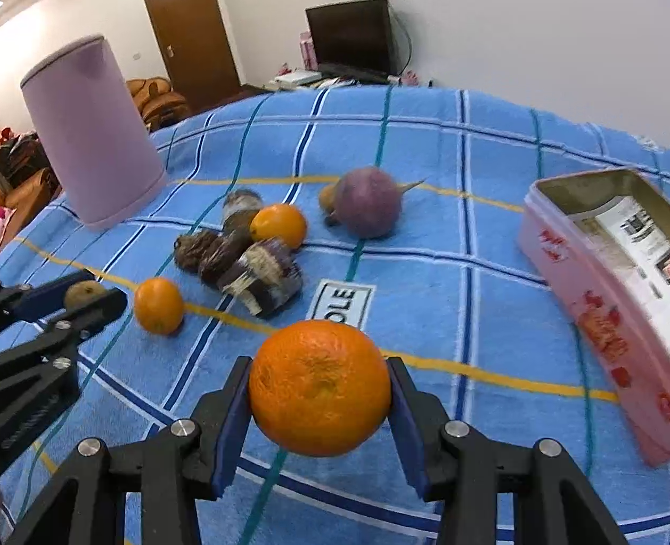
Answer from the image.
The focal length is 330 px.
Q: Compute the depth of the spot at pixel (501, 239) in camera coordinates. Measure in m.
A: About 0.221m.
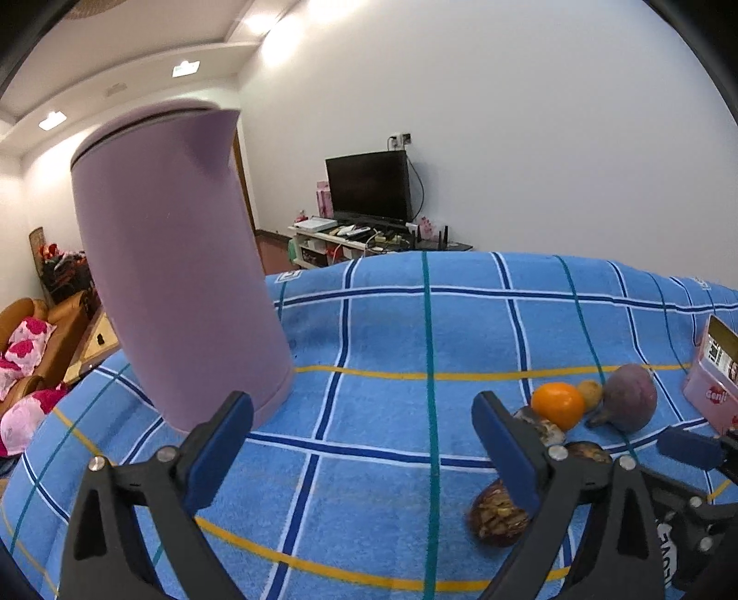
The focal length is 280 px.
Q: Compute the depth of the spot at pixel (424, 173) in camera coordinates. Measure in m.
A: About 1.488m.
